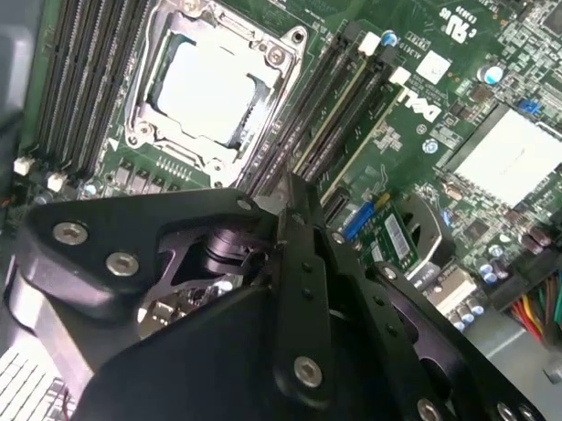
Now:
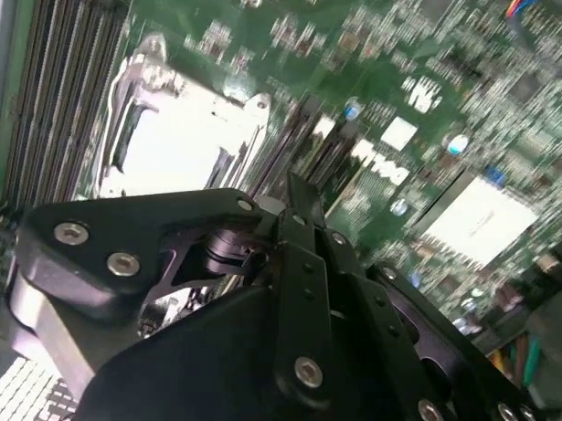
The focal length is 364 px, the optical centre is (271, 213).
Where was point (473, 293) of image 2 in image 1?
[501, 238]
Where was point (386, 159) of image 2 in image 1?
[419, 95]
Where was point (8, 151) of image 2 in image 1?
[42, 89]
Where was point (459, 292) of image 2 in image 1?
[486, 238]
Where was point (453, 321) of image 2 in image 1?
[480, 268]
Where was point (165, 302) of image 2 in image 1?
hidden
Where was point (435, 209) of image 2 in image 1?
[467, 147]
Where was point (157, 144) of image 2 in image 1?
[193, 78]
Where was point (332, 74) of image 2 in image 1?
[370, 3]
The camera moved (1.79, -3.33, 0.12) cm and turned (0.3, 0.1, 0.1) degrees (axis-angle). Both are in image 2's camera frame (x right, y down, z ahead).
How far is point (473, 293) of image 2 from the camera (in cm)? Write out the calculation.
In image 1: (501, 238)
Lens distortion: small
Corrected for the turn = (501, 238) rotated by (-0.3, -0.1, -0.1) degrees = (500, 239)
Disparity in y = 239 − 293 = -54 px
Pixels from centre = 239 − 213 = 26 px
Depth = (focal length × move down − pixels from centre × move ahead) / disparity = (364 × (-3.33) − 26 × 0.12) / (-54) = (-1212.12 − 3.12) / (-54) = -1215.24 / (-54) = 22.5 cm
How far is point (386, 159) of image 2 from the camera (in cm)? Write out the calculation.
In image 1: (419, 95)
Lens distortion: small
Corrected for the turn = (419, 95) rotated by (-0.3, -0.1, -0.1) degrees = (418, 97)
Disparity in y = 97 − 159 = -62 px
Pixels from centre = 97 − 213 = -116 px
Depth = (focal length × move down − pixels from centre × move ahead) / disparity = (364 × (-3.33) − (-116) × 0.12) / (-62) = (-1212.12 − (-13.92)) / (-62) = -1198.2 / (-62) = 19.3 cm
